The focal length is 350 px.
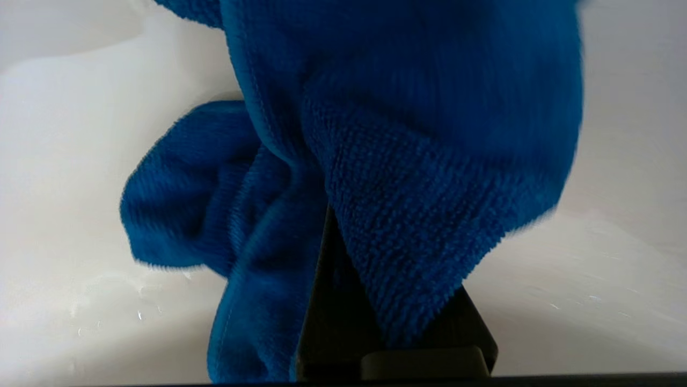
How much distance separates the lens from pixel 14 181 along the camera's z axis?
5.92 inches

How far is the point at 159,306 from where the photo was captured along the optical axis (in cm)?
17.7

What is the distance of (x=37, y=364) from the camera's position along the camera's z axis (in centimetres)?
17.9

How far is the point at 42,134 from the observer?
145mm

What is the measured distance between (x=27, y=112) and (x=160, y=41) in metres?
0.064

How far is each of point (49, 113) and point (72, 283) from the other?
0.081 m

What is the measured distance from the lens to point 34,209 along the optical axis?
0.154 meters

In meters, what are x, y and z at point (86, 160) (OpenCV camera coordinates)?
(-0.113, -0.015, 0.150)

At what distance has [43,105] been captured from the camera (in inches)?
5.54

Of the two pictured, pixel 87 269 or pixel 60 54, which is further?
pixel 87 269

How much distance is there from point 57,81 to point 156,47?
43 millimetres

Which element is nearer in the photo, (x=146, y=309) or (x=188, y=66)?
(x=188, y=66)

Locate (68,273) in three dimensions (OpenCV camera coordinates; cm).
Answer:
(-13.3, 3.8, 16.5)

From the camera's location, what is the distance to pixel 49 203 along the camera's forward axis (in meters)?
0.154

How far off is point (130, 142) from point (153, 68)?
3.4 centimetres

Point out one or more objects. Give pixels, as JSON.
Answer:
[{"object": "towel", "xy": [408, 162]}]

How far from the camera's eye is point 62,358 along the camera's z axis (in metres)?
0.179
